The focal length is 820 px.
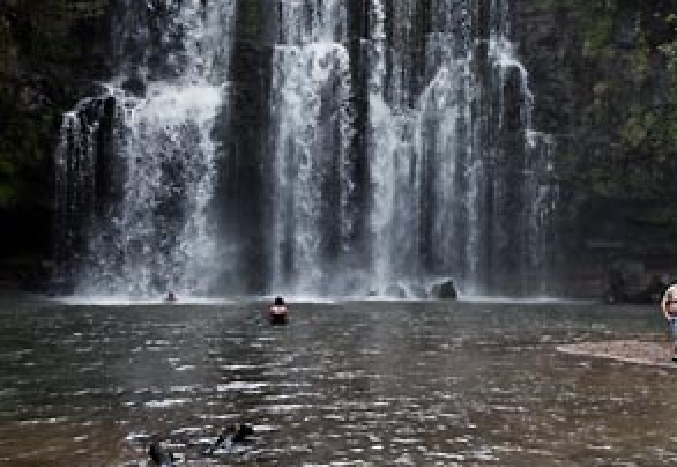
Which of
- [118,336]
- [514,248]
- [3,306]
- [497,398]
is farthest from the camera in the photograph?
[514,248]

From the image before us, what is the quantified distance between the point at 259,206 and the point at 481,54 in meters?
10.6

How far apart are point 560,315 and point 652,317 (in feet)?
7.98

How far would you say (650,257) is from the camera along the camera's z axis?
93.5ft

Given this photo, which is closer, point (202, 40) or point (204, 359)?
point (204, 359)

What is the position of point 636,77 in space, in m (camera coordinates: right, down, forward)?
(10.79, -5.68, 28.58)

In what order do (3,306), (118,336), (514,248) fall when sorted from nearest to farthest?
(118,336) < (3,306) < (514,248)

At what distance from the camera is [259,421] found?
8.30 metres

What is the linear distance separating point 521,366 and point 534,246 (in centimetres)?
1910

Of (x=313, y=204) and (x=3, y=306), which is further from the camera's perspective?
(x=313, y=204)

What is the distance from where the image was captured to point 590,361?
12276 mm

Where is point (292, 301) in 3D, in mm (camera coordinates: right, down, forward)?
(-1438, 2246, 27666)

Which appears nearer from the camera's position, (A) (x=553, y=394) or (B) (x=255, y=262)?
(A) (x=553, y=394)

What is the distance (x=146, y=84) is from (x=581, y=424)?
28983 mm

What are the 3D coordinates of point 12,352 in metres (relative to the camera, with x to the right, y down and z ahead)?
(-5.09, 1.89, 14.06)

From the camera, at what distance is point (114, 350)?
14.3m

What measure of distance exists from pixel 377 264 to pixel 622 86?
443 inches

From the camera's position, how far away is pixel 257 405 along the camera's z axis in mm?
9124

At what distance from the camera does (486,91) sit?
31.7 m

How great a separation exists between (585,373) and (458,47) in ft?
76.8

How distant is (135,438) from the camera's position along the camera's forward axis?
768 centimetres

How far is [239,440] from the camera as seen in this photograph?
7444 millimetres

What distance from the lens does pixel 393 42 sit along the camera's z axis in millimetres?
33123
